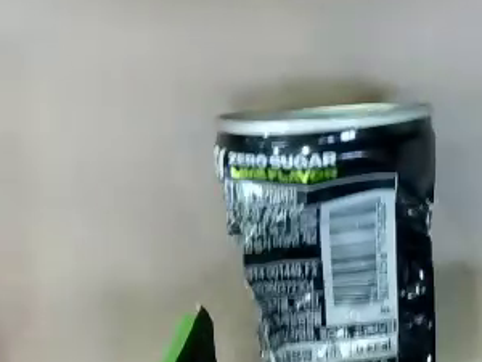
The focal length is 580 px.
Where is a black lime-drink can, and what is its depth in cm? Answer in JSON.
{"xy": [326, 187], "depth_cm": 11.4}
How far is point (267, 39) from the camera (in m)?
0.155
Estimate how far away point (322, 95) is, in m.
0.159
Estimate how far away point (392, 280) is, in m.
0.122
